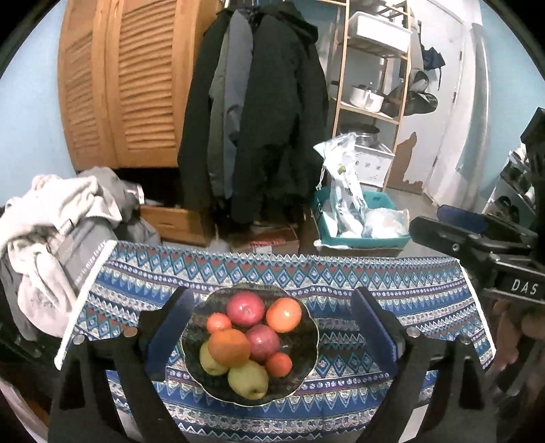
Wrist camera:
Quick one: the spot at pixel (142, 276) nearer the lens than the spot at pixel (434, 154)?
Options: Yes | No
Yes
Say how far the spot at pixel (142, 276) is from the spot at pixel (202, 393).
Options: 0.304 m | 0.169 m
0.304 m
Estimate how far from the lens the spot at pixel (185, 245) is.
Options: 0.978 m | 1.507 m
0.978 m
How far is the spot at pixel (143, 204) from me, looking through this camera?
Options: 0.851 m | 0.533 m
0.851 m
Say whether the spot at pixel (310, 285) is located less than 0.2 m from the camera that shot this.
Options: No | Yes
No
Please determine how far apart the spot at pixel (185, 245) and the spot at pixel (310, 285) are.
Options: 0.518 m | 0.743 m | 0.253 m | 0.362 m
0.743 m
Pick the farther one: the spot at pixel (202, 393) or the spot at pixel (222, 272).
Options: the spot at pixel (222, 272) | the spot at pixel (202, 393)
the spot at pixel (222, 272)
